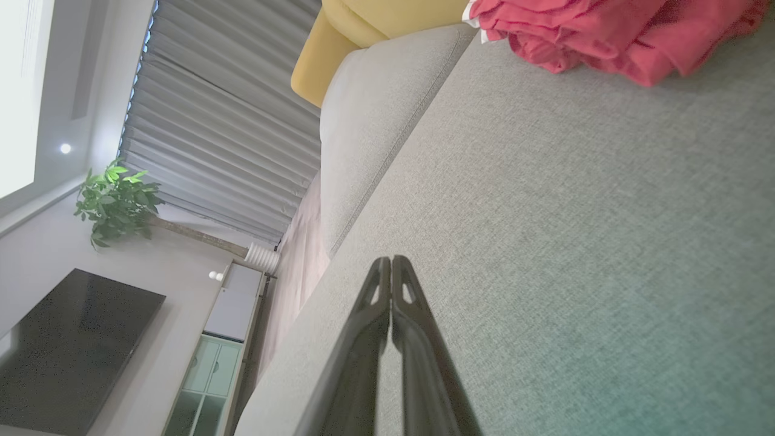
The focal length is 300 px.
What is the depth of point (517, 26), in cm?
16.3
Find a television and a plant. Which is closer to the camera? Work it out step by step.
Television: pixel (67, 345), depth ≈ 192.6 cm
Plant: pixel (115, 200), depth ≈ 283.1 cm
Comparison: 192.6 < 283.1
Answer: television
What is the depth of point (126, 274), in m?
2.621
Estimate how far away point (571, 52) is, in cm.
16.6
